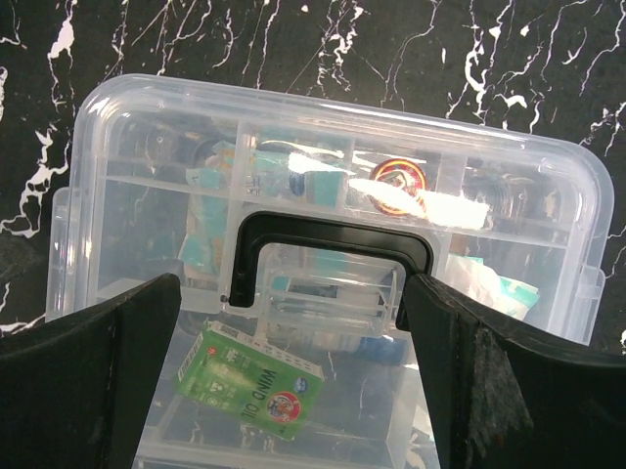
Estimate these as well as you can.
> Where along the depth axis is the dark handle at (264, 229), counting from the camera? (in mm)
About 151 millimetres
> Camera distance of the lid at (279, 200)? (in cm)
About 15.0 centimetres
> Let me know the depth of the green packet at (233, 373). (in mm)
About 166 millimetres
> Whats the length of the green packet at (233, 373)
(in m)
About 0.059 metres
